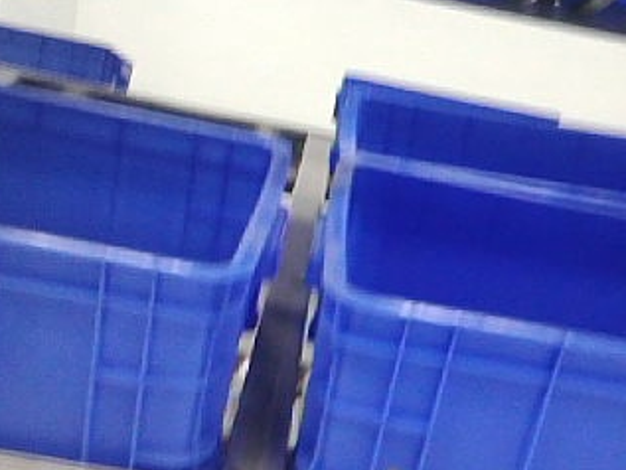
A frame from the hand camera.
At what distance from the camera does the spot at pixel (241, 184) appear, in mm? -> 855
Can you tell if the spot at pixel (496, 293) is closer to the camera than the spot at pixel (520, 399)? True or false? -> False.
Measure the spot at pixel (480, 137) to the spot at pixel (496, 293), straight line. (Unit: mm) -> 314
What distance is the spot at pixel (18, 316) from the camera at, in mm? -> 573
What's the camera's distance to the spot at pixel (480, 137), in mm? -> 1147
What distance separates the spot at pixel (202, 372) from the camera, in mm? -> 581
I'd like to know the distance between the spot at pixel (145, 459) and the spot at pixel (202, 372). (Unit: mm) -> 72
From the camera, how far is the spot at pixel (145, 459), in mm? -> 603
